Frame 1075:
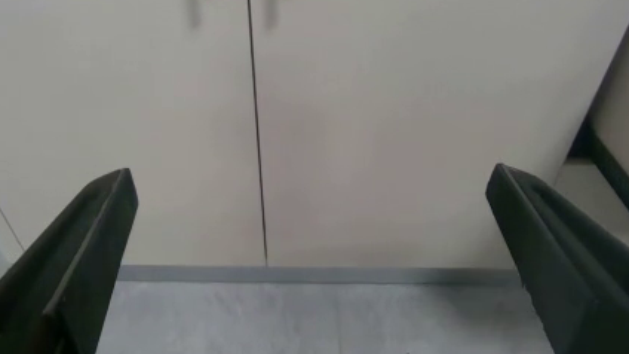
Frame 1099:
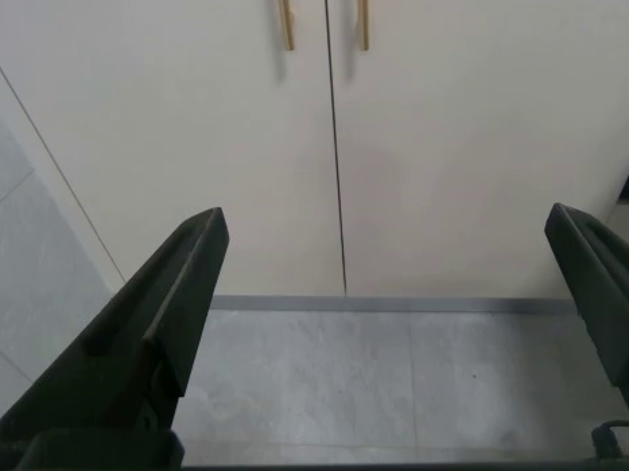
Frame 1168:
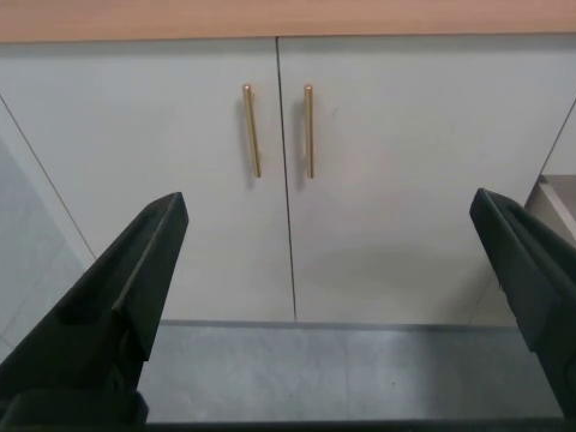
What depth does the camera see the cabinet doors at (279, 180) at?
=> 64.9 cm
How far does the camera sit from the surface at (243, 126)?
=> 58.1 cm
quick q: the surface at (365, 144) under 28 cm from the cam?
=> no
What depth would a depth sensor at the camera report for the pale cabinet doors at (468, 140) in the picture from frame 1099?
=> 56.9 cm
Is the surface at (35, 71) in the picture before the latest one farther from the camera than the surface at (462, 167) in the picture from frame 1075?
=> no
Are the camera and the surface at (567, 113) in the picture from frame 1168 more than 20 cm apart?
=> yes
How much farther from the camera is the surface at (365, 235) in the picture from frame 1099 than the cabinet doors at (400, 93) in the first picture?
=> 10.7 cm
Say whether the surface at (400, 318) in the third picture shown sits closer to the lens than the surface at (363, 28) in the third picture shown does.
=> no
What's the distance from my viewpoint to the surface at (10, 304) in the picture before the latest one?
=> 63.7 cm
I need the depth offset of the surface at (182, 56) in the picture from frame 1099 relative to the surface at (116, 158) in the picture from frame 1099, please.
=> -10.9 cm
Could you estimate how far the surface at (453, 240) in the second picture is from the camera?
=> 69.8 cm
